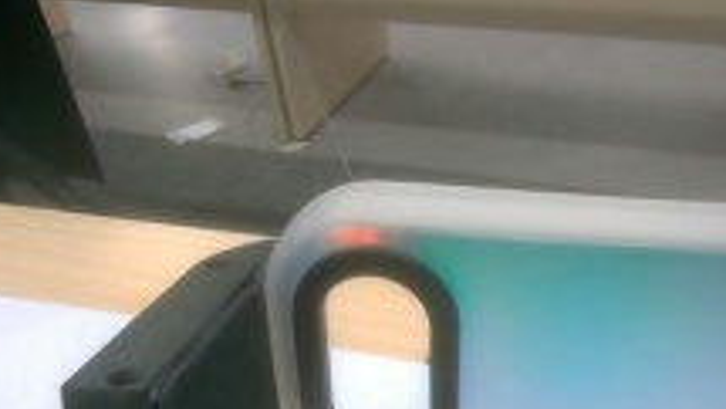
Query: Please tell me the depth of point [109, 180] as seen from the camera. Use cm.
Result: About 188.7 centimetres
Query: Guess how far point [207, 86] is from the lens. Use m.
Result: About 2.285 metres
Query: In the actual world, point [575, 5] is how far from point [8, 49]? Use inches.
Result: About 42.1 inches
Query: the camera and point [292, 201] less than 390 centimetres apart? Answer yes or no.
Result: Yes
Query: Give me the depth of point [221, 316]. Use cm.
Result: About 8.3 centimetres
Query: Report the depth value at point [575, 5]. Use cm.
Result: About 150.0 centimetres
